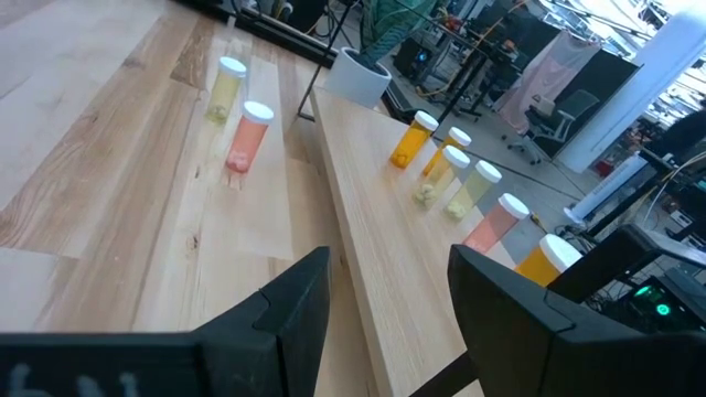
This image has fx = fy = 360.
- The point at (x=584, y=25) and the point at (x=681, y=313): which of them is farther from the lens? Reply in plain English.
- My answer is the point at (x=584, y=25).
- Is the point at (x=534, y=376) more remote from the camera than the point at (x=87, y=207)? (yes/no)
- No
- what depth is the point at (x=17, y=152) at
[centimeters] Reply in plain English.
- The depth is 23.4 cm.
